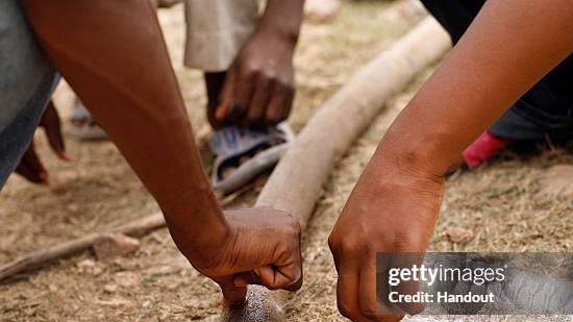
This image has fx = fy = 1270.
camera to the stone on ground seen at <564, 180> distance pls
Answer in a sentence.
The camera is 1.32 m from the stone on ground seen at <564, 180>.

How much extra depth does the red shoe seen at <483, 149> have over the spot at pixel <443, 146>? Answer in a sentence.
It's 0.42 m farther away.

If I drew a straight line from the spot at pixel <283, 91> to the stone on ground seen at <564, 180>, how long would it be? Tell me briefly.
Just about 0.33 m.

